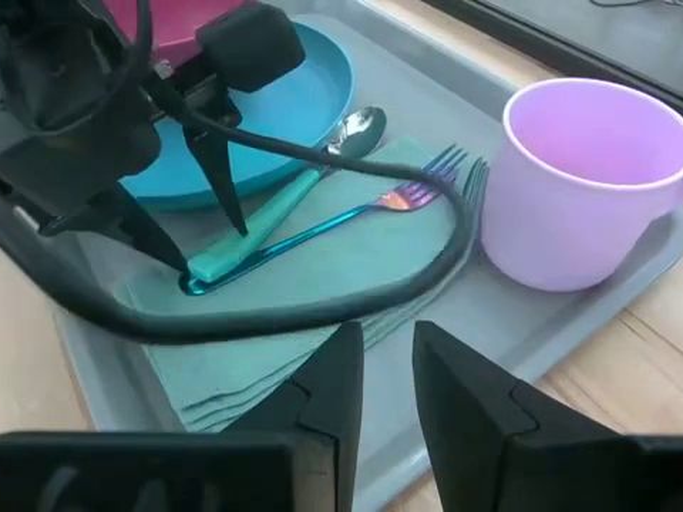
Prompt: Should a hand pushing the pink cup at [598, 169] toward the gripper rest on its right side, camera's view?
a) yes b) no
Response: a) yes

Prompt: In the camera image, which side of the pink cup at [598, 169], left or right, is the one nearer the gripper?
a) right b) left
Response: b) left

